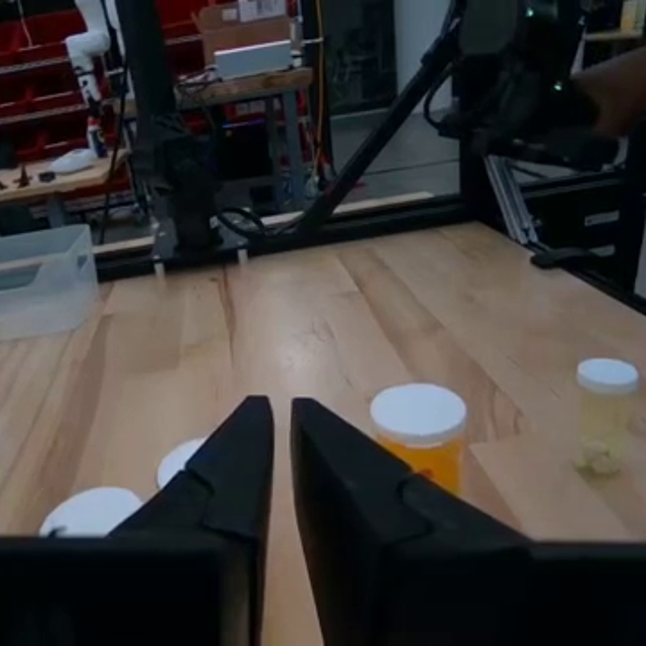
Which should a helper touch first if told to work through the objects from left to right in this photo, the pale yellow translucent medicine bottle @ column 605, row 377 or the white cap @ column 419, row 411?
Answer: the white cap
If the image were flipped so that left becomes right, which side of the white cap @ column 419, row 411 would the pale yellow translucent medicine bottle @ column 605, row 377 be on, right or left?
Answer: left
